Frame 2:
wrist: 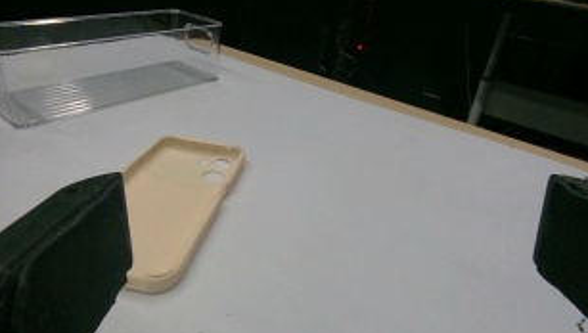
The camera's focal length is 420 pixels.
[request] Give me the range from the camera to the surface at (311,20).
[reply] Approx. 1713 mm
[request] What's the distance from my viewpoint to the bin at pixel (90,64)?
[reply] Approx. 409 mm
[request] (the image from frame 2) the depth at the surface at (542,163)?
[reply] Approx. 424 mm
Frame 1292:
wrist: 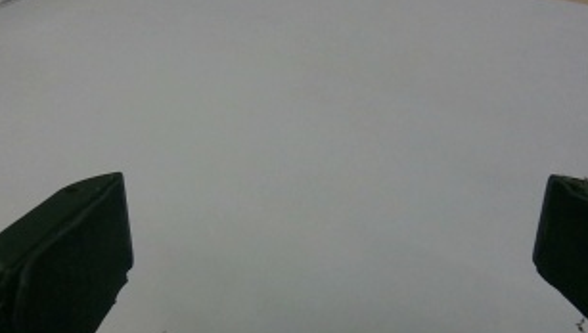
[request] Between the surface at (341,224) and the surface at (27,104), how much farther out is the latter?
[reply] Approx. 57 mm
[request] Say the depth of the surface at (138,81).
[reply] Approx. 255 mm
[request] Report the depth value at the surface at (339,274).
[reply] Approx. 165 mm
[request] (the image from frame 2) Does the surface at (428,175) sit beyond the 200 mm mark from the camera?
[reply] Yes
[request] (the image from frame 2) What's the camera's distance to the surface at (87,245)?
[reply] Approx. 65 mm
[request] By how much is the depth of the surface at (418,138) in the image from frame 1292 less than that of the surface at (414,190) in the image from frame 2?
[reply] 137 mm
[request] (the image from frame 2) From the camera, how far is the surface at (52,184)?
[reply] Approx. 311 mm
